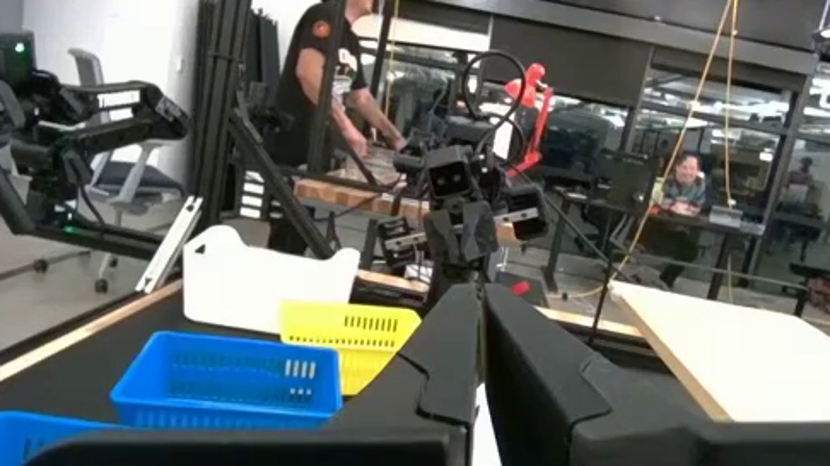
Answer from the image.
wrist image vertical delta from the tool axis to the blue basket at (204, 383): down 0.228 meters
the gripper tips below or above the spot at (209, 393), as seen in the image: above
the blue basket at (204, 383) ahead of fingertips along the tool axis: 0.285 meters
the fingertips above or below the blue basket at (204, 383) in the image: above
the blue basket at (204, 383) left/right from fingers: left 0.204 meters
